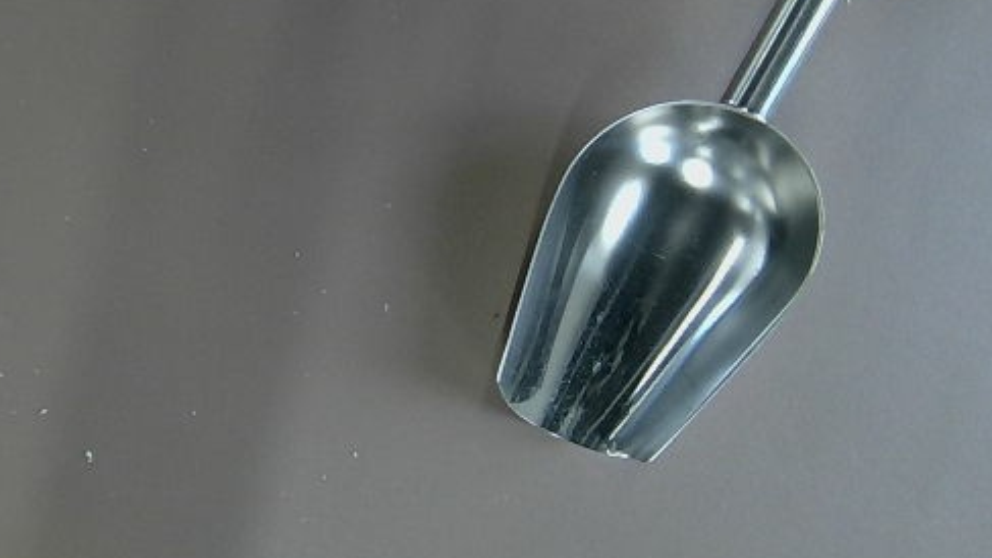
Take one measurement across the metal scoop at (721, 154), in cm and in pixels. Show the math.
Physical size ≈ 7.4 cm
Edge pixels: (655, 105), (820, 229)
Apparent size = √((820 − 655)² + (229 − 105)²) = 206 px
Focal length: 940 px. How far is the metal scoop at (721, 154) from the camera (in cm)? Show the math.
Depth = focal length × physical size / apparent size = 940 × 7.4 / 206 = 33.8 cm
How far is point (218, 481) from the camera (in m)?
0.399
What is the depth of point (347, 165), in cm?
39.3
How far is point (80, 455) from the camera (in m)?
0.402
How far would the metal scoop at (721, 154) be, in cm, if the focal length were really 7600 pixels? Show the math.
Depth = focal length × physical size / apparent size = 7600 × 7.4 / 206 = 273.0 cm
